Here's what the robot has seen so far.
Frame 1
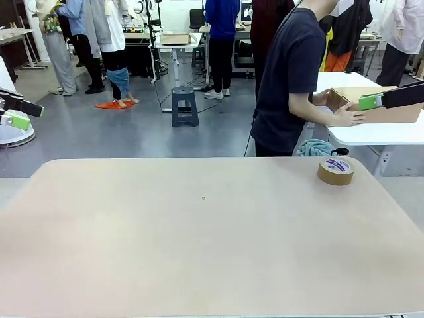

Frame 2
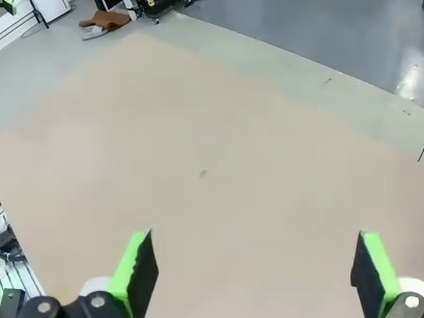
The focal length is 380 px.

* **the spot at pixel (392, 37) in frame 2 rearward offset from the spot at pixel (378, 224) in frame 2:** 165.7 centimeters
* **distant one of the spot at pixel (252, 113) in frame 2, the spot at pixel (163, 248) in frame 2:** the spot at pixel (252, 113) in frame 2
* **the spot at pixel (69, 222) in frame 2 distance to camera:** 66.7 centimeters
